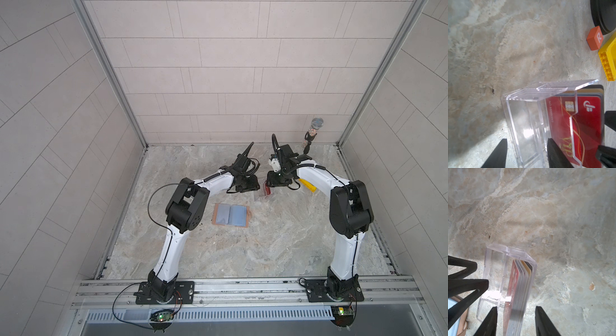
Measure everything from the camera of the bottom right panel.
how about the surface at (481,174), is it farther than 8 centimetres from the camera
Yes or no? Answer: yes
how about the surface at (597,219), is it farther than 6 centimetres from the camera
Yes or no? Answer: yes
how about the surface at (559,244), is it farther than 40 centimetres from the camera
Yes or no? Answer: no
